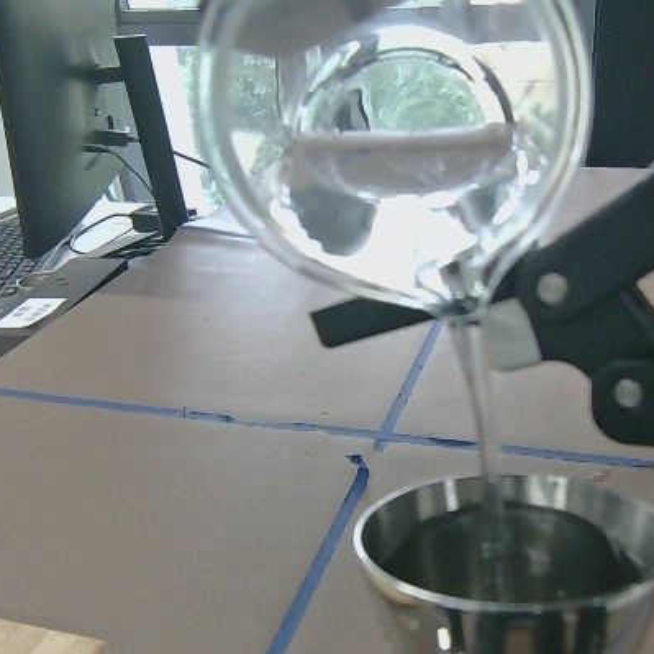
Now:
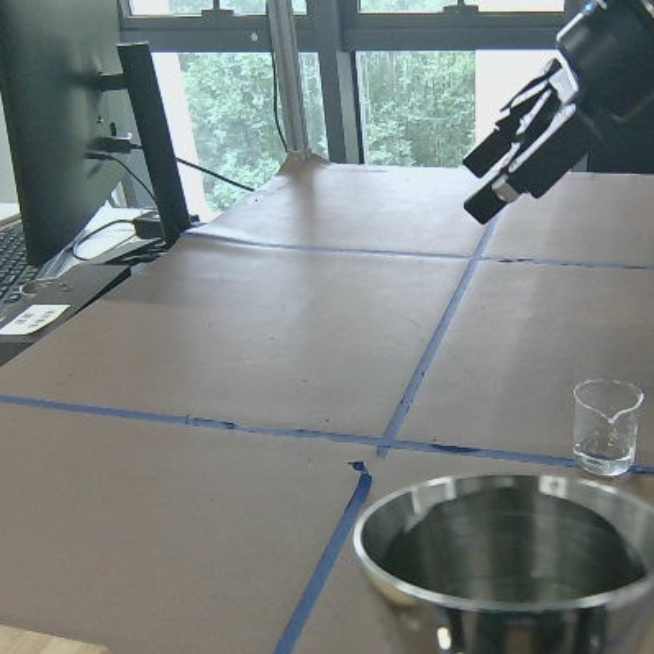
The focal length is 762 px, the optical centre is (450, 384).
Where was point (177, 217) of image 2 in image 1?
[175, 210]
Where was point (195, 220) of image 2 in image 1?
[193, 214]
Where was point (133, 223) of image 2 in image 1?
[130, 217]
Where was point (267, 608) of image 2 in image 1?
[265, 602]
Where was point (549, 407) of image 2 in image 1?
[548, 401]
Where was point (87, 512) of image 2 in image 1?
[84, 505]
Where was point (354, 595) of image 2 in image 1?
[352, 589]
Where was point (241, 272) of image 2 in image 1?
[239, 266]
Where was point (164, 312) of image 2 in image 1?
[162, 305]
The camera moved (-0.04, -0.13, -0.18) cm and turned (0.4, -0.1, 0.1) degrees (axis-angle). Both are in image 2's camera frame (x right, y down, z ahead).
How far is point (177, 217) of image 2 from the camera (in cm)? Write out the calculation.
Same point in image 1: (175, 210)
Lens distortion: small
Without the rotation = (175, 210) rotated by (-0.4, 0.1, -0.1) degrees = (177, 216)
Parallax in y = 216 − 217 = -1 px, too small to triangulate
Depth ≈ 110.7 cm
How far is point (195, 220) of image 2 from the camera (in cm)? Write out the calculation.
Same point in image 1: (193, 214)
Lens distortion: small
Without the rotation = (193, 214) rotated by (-0.4, 0.1, -0.1) degrees = (195, 220)
Parallax in x = 195 − 195 = 0 px, too small to triangulate
Depth ≈ 116.3 cm
